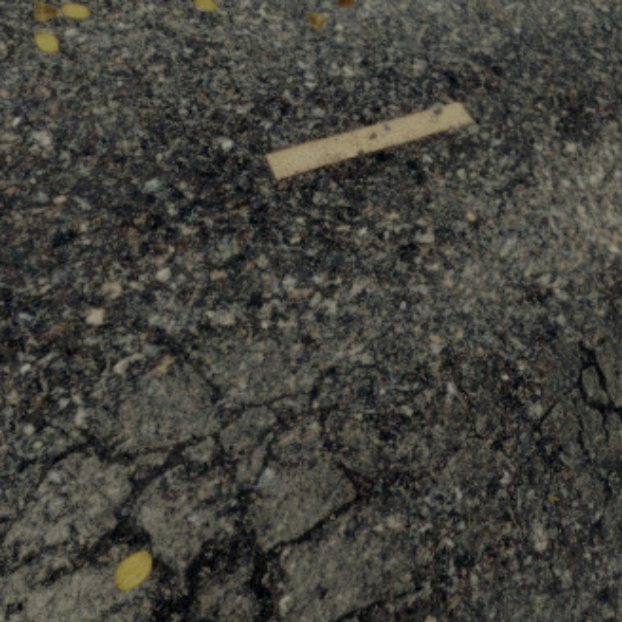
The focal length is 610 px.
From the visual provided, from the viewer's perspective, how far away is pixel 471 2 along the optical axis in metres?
4.35

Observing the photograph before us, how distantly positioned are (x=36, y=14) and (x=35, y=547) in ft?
9.16

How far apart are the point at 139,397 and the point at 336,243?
1312 mm

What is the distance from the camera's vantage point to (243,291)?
3303 millimetres

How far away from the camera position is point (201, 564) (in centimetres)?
297

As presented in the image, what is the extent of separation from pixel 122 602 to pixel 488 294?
2393mm

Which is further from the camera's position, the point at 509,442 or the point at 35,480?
the point at 509,442

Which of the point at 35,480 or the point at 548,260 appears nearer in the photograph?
the point at 35,480

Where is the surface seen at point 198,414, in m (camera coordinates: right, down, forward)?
(-0.53, 0.46, 3.10)

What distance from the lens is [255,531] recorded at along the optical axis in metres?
3.05

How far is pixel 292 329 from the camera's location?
3.32 m

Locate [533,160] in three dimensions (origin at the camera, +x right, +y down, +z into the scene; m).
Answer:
(1.57, -1.06, 4.04)

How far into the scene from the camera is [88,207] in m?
3.21

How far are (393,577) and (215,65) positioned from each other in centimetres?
299

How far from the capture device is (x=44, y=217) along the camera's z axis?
3.15 meters

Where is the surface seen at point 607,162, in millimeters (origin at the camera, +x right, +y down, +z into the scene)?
(2191, -1094, 4211)

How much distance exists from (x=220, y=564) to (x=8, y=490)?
962mm

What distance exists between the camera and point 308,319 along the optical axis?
3.35 meters

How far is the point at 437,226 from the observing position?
146 inches

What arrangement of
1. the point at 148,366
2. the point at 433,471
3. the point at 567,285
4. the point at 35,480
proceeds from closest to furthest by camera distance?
1. the point at 35,480
2. the point at 148,366
3. the point at 433,471
4. the point at 567,285

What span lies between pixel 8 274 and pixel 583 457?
3.21m

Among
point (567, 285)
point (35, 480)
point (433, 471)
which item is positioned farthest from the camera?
point (567, 285)

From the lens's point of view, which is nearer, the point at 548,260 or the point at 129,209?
the point at 129,209
